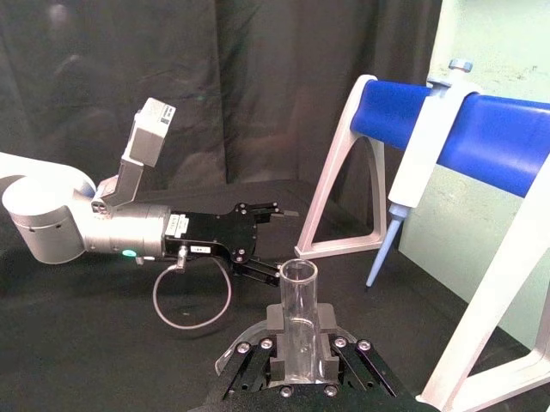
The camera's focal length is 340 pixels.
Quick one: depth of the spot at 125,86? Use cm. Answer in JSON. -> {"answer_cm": 66.5}
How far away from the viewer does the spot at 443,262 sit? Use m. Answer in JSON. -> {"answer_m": 0.871}
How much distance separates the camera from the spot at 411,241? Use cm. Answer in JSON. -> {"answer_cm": 97.3}
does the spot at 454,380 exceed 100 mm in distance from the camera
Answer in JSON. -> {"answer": true}
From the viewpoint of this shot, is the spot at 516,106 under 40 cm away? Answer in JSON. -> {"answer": true}
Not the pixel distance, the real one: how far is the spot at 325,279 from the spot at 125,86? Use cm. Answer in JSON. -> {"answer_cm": 53.3}
